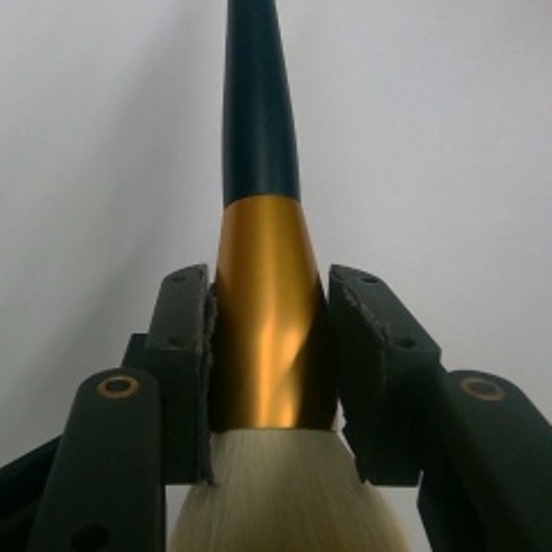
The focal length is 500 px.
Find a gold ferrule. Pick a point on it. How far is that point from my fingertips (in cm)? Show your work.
Where the fingertips would meet: pixel (268, 309), depth ~ 11.4 cm
Gold ferrule: pixel (274, 392), depth ~ 7.5 cm
Forward = object depth - fingertip depth = 7.5 - 11.4 = -3.9 cm
Right of the fingertips ~ -0.2 cm
Down from the fingertips ~ 1.0 cm
Distance = sqrt(forward**2 + right**2 + down**2) = sqrt((-3.9)**2 + (-0.2)**2 + 1.0**2) = 4.0 cm
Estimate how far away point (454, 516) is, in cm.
6.3
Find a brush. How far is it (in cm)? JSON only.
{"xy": [288, 500], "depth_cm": 6.4}
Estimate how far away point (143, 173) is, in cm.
18.1
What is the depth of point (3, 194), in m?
0.175
